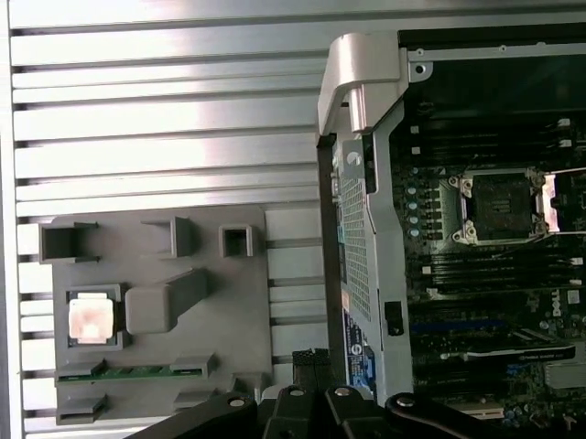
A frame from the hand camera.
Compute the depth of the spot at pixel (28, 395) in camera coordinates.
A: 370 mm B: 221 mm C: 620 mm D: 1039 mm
A
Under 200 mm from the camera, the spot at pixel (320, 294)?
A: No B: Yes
A
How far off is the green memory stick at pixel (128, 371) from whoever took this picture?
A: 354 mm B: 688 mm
A
